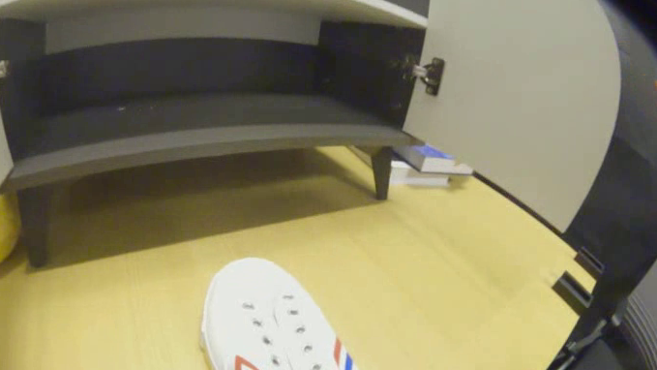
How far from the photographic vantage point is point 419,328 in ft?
0.829

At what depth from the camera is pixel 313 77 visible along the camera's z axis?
1.854ft

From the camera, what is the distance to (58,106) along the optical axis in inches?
12.92

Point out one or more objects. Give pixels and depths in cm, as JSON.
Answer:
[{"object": "table", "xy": [45, 344], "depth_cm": 13.4}]

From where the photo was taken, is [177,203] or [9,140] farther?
[177,203]

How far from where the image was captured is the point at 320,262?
12.12 inches

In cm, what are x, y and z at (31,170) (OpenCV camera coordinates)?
(-23.4, -2.9, 16.5)

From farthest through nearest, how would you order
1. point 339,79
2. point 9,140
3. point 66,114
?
point 339,79, point 66,114, point 9,140

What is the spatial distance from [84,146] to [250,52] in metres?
0.355

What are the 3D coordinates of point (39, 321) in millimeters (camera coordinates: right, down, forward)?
(-242, 121, 150)

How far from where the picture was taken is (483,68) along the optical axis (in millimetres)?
319

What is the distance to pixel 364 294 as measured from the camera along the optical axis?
0.278 m

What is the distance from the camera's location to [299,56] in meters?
0.533

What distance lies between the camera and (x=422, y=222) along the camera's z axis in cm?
43.9

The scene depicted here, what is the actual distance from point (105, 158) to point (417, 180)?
48.4 centimetres

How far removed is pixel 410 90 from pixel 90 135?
15.52 inches

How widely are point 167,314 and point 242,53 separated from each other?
467 mm

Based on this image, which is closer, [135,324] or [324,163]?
[135,324]
